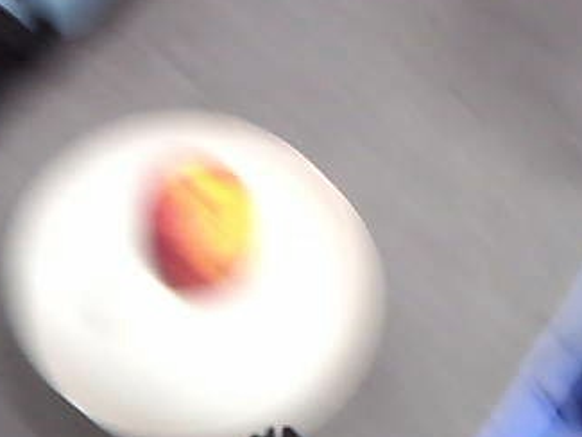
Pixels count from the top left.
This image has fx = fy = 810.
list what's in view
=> white plate, red and yellow round item, grey surface, blue items at the edges
Report the depth value at the spot at pixel <538, 117>. In centimetres, please. Reply in plain English.
=> Approximately 55.0 cm.
From where this photo was taken, how far away is the plate at <138, 364>? In centimetres, please. Reply in plain English.
=> 45.4 cm from the camera.
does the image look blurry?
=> yes, quite blurry
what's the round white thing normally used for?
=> serving or holding food
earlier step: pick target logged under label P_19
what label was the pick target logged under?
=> P_19
